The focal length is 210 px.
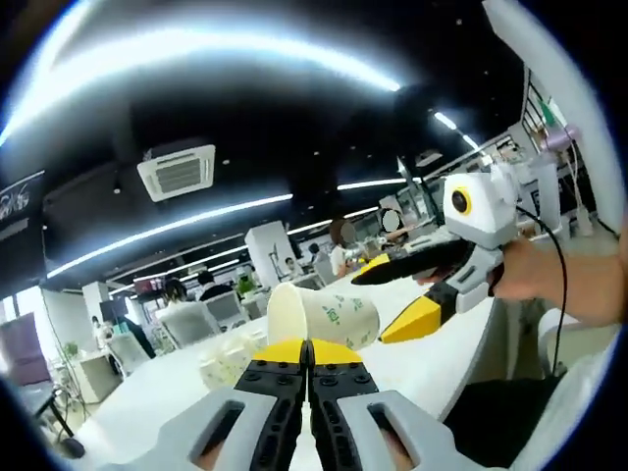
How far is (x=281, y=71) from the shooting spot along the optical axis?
5.312ft

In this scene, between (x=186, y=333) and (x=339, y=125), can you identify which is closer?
(x=186, y=333)

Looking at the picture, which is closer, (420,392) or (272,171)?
(420,392)

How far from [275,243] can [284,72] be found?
4.09 metres

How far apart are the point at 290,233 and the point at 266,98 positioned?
3.73m

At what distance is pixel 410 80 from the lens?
6.777ft

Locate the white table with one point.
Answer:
(437, 357)

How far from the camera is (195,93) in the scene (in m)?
1.47

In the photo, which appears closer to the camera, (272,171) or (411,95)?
(411,95)

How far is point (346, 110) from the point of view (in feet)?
8.45

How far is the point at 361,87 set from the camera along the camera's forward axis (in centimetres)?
215.2

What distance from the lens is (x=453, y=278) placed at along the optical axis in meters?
0.14

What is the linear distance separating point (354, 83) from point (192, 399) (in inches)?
123.15

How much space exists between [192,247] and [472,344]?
600.2cm

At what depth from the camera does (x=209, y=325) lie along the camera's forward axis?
140.1cm

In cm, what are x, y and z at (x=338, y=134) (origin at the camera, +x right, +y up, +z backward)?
(44.0, 183.4, -311.4)

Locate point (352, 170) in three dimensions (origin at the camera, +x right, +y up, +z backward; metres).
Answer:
(0.944, 1.710, -4.503)

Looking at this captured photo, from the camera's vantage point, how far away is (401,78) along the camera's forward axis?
2.03 meters
